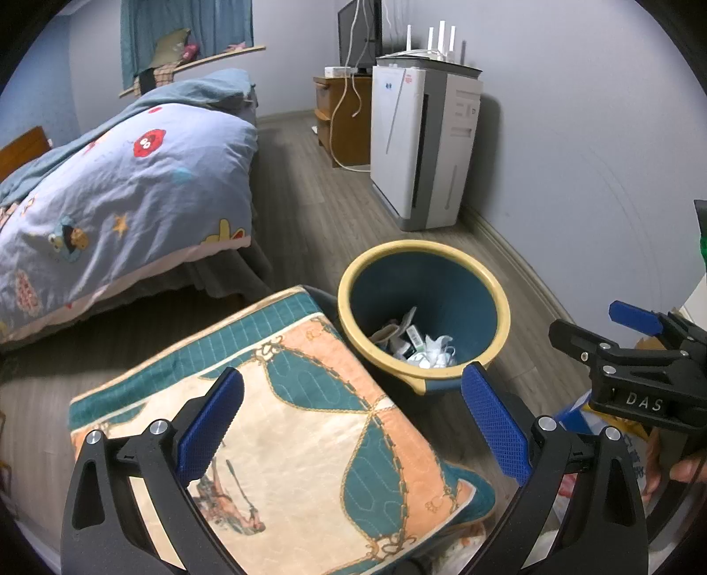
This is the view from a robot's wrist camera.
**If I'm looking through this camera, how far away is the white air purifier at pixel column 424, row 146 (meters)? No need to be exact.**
0.71 m

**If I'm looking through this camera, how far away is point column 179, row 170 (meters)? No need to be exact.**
0.35 m

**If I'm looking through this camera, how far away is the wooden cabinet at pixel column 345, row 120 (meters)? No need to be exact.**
1.14 m

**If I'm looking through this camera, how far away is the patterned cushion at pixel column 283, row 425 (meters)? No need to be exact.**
0.29 m

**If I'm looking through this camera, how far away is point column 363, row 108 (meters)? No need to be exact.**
1.10 m

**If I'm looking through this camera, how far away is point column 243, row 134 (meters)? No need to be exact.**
0.40 m

